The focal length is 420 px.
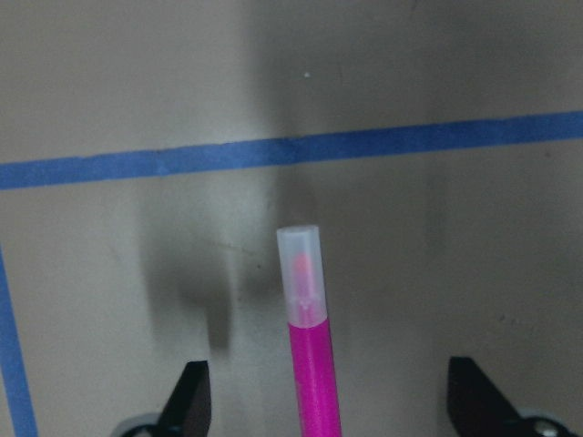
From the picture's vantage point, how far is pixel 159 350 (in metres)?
0.170

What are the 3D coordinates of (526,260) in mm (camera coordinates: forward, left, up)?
(163, -90, -16)

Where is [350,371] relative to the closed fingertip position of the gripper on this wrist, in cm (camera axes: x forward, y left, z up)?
(1.1, -1.0, -0.4)

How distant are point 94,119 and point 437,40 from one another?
12.8 cm

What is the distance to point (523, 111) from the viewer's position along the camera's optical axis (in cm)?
15.5

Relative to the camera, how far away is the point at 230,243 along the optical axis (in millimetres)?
163

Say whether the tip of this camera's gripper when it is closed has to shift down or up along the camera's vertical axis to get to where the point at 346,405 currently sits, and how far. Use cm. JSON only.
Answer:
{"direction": "down", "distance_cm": 1.9}

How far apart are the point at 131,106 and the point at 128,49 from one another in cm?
2.0

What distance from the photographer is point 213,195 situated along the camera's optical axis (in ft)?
0.523

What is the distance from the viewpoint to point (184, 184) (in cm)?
15.9

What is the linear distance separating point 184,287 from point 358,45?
0.366 feet

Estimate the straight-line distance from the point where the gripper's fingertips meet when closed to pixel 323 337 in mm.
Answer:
13

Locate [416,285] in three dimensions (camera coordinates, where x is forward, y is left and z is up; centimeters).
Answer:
(16.5, -4.8, -2.5)

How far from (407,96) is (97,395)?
17.0cm

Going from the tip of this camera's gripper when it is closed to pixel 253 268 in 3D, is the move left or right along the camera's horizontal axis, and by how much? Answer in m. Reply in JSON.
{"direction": "left", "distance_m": 0.028}

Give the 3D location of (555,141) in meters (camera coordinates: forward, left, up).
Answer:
(0.156, -0.097, 0.029)

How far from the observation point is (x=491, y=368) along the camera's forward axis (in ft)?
0.559

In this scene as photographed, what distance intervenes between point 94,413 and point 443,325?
0.147 m

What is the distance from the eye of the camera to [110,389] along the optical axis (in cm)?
17.2

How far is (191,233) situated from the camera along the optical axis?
6.37 inches

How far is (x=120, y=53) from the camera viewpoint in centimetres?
15.1

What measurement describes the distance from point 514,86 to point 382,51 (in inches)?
1.97
